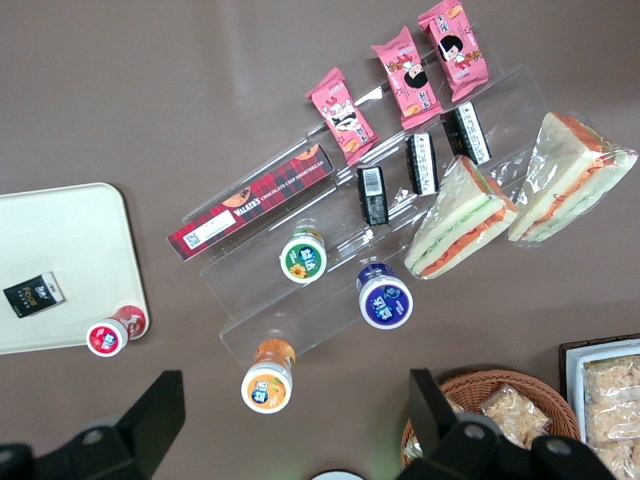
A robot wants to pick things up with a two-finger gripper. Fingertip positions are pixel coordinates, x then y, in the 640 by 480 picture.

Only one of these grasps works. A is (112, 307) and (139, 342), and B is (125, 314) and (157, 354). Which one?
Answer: A

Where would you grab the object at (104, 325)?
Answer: [[100, 312], [131, 348]]

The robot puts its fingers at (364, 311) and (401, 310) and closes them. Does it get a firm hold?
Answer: No

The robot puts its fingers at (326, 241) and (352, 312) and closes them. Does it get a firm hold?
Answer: No

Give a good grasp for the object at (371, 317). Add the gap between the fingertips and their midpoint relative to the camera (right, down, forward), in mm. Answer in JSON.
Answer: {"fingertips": [[351, 308], [414, 282]], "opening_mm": 75, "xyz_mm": [65, 61, 428]}

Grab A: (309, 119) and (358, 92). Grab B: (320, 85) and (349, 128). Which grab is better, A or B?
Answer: A

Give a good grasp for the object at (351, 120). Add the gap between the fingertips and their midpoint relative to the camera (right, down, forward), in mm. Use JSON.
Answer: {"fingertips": [[320, 127], [361, 108]], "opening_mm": 65, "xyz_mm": [24, -176, 552]}

